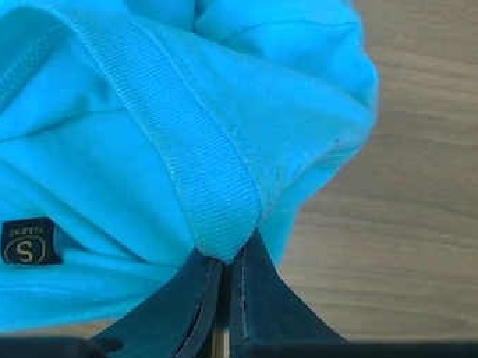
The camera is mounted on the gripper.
the small black label grip opening: 1.6 cm
distance from camera to the small black label: 16.8 cm
